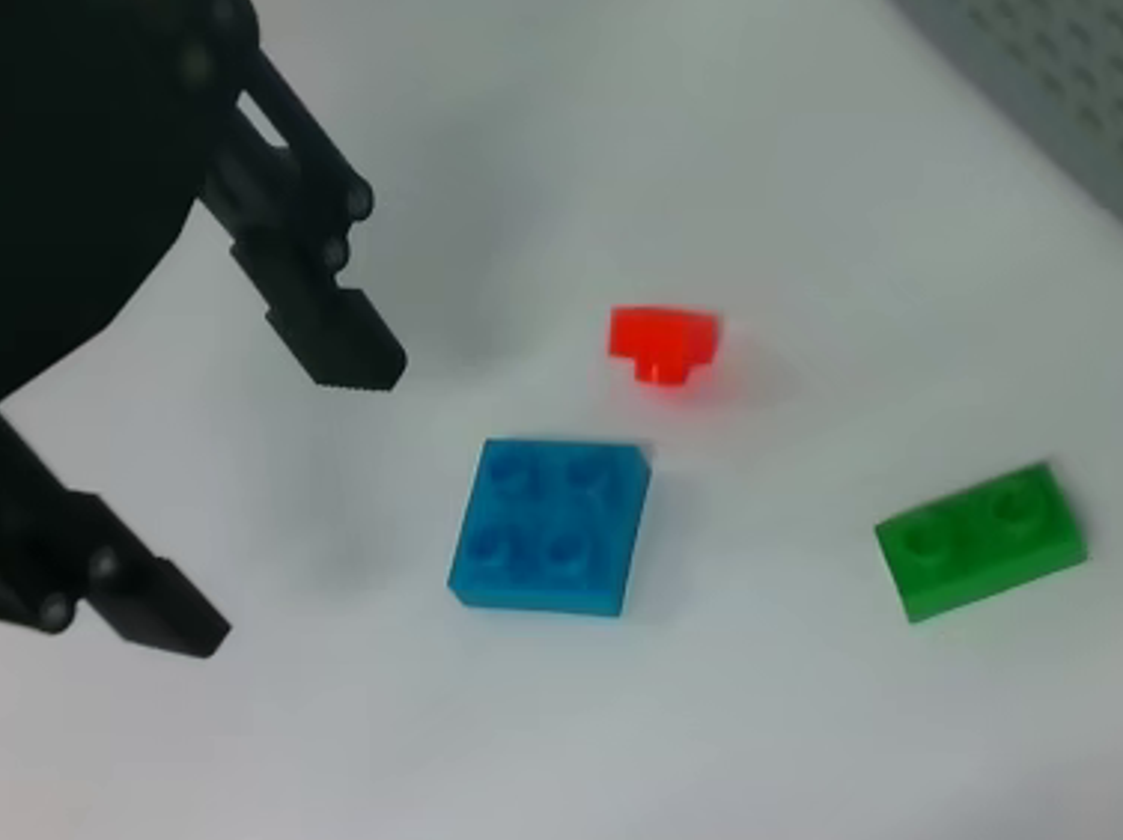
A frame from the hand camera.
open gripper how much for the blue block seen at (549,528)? 32 millimetres
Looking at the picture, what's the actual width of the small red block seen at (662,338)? 14 millimetres
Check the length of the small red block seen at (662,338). 20 millimetres
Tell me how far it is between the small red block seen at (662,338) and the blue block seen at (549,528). 42 millimetres
